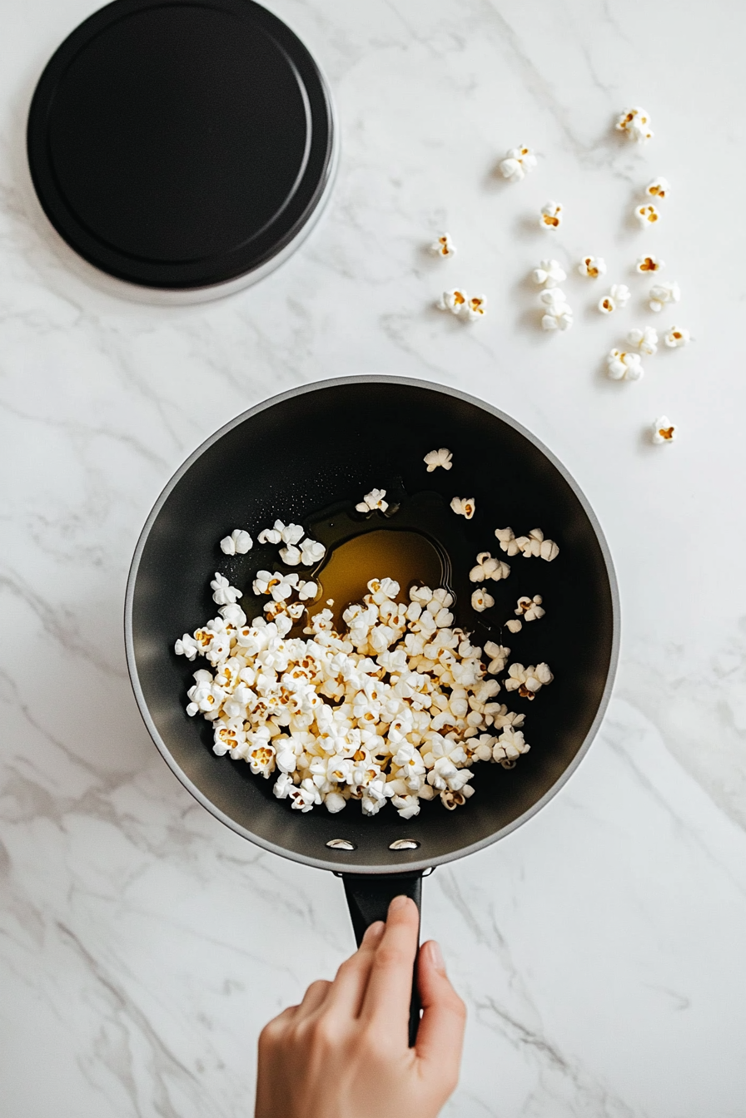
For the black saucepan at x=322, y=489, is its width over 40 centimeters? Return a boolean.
False

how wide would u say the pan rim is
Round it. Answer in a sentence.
The pan rim measures 23 centimeters across.

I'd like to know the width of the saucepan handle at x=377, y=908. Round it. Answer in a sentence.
The estimated width of the saucepan handle at x=377, y=908 is 3 centimeters.

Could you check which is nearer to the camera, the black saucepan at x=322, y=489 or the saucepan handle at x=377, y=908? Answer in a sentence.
In this photo, of the black saucepan at x=322, y=489 and the saucepan handle at x=377, y=908, the one closer to the camera is the saucepan handle.

